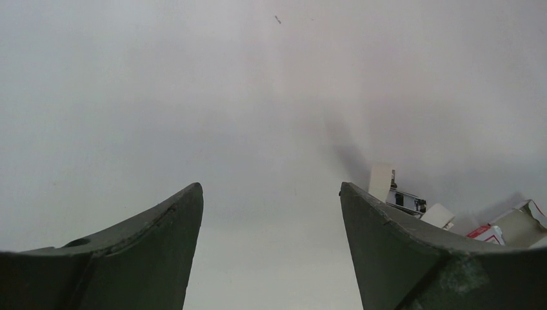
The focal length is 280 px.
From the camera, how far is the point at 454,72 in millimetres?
372

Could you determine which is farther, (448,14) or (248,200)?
(448,14)

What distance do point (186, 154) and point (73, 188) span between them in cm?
9.2

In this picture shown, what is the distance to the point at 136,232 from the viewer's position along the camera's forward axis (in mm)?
83

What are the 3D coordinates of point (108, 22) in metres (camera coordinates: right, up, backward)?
(-0.172, 0.138, -0.282)

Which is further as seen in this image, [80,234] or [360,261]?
[80,234]

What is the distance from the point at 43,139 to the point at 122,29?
0.437 feet

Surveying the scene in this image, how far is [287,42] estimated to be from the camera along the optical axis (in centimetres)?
32.6

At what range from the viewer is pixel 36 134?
23.2cm

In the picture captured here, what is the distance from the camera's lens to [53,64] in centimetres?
25.5

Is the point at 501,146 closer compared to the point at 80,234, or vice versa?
the point at 80,234

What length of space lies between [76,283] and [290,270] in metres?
0.21

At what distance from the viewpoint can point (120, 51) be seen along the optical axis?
0.28 m

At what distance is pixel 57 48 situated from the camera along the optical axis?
261mm

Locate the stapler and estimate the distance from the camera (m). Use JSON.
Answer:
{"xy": [402, 199], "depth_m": 0.270}

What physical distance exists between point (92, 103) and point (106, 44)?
68 millimetres

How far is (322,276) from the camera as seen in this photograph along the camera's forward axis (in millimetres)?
245

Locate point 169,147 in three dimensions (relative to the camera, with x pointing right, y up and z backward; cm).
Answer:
(-9.7, 0.9, -25.3)
